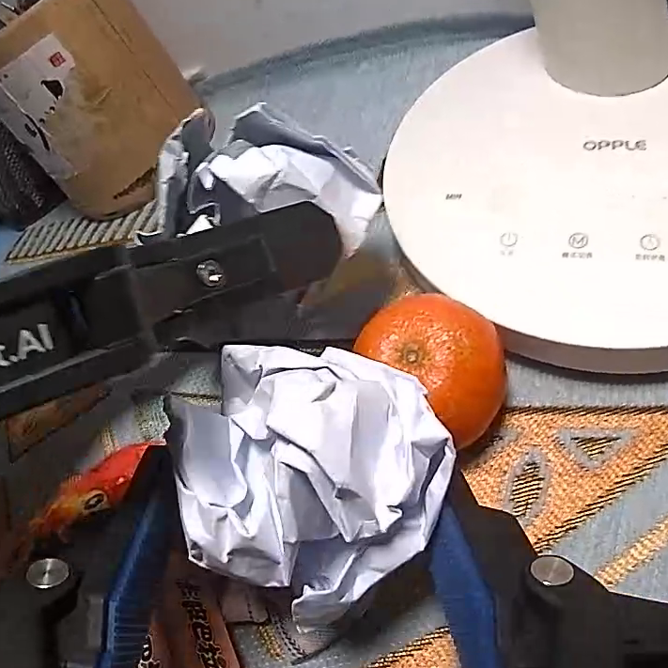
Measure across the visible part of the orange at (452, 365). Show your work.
Actual size ≈ 3.7 cm
Opposite edges: (387, 303), (499, 409)
Size in the image = √((499 − 387)² + (409 − 303)²) = 154 px
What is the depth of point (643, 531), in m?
0.105
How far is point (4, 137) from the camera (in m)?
0.322
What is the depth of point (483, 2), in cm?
22.9
